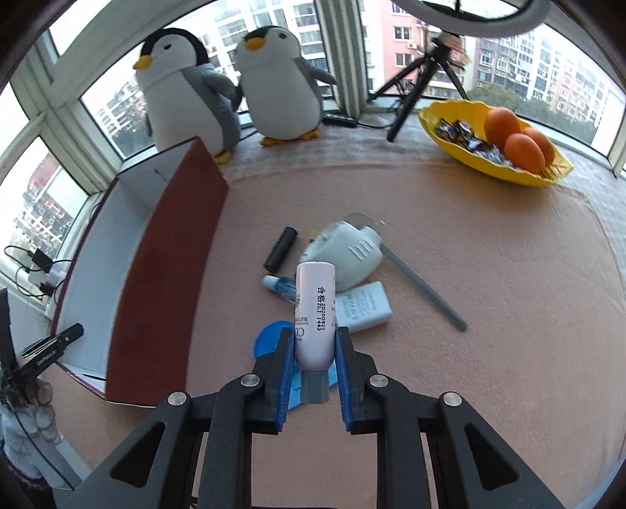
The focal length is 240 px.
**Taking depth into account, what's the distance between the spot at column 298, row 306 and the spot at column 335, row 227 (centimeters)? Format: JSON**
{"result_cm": 10.9}

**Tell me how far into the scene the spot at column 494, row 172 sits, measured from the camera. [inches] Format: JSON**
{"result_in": 9.1}

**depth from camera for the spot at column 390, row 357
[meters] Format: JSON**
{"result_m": 0.196}

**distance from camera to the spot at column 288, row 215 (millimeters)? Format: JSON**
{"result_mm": 290}

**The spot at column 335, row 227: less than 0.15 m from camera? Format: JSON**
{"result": false}

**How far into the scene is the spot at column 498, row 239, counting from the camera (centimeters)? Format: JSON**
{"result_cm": 22.4}

